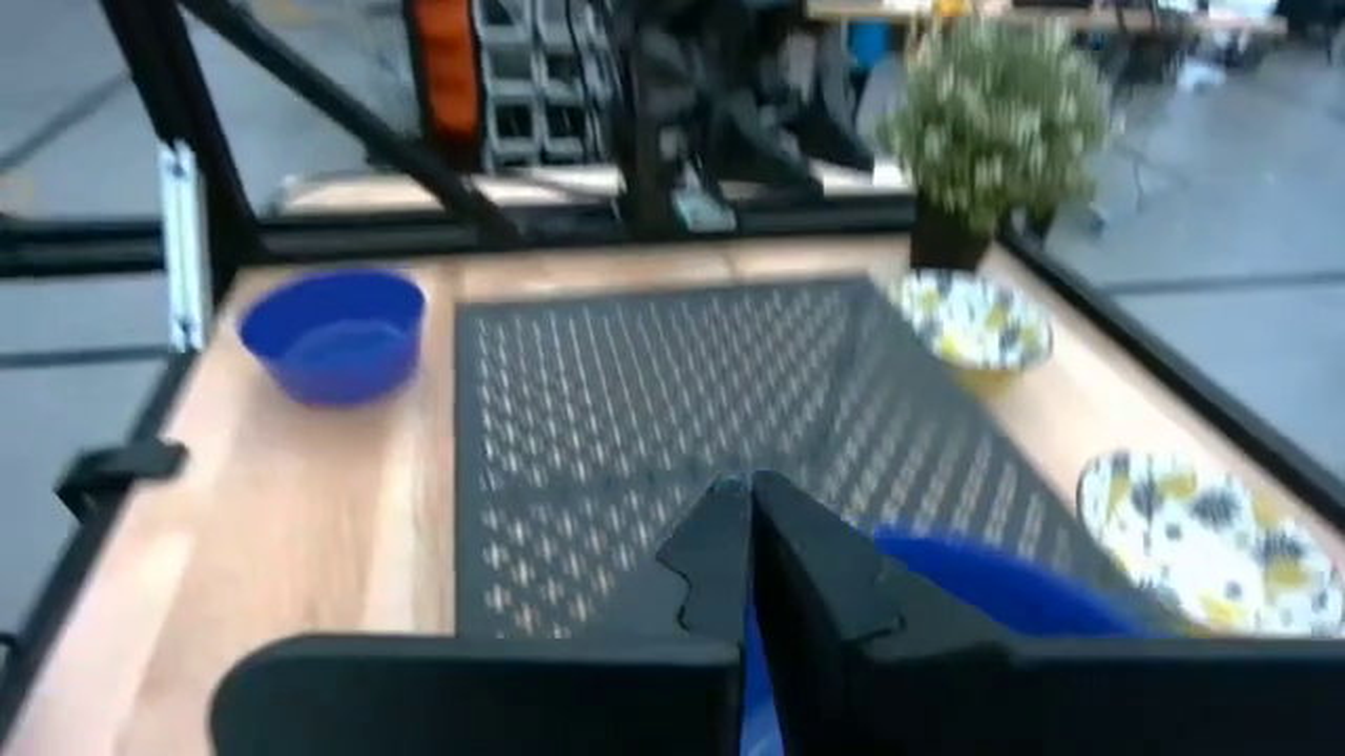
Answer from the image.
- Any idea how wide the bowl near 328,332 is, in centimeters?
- 11.6 cm
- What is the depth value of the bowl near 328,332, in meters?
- 0.506 m
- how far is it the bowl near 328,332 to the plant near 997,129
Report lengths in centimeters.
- 52.7 cm
